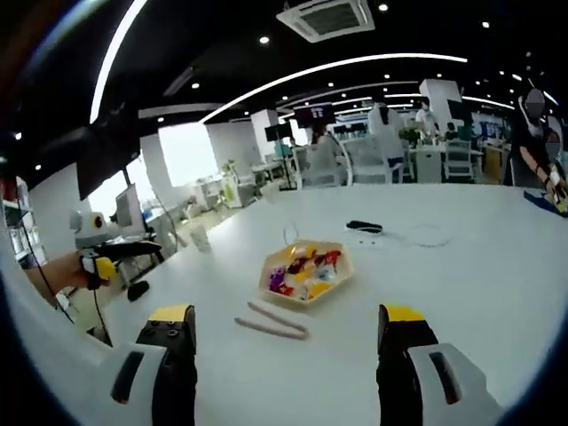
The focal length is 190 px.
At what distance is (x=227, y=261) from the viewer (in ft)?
1.826

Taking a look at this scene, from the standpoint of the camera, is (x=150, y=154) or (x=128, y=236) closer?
(x=128, y=236)

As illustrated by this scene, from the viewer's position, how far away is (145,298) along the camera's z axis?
1.382ft

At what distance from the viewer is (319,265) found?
404 millimetres

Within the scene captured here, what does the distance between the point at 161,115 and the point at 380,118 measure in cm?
465.7

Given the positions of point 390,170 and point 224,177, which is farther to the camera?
point 224,177

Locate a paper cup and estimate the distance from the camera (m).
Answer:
(200, 235), 0.660 m

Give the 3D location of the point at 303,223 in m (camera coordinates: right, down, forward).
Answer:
(0.060, 0.012, 0.690)

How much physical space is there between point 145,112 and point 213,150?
2.695 meters

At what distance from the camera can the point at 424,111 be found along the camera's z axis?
255.5cm

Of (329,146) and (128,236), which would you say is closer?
(128,236)

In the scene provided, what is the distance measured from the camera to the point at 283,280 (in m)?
0.403

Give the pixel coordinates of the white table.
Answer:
(461, 284)

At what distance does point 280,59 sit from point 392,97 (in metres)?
4.055

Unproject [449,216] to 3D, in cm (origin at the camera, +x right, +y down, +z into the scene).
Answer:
(54.2, -1.3, 45.7)

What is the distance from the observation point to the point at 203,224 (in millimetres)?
3724

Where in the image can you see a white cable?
[426, 235]

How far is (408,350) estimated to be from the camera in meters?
0.047

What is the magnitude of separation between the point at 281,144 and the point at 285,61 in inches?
76.84

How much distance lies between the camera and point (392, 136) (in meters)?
1.744
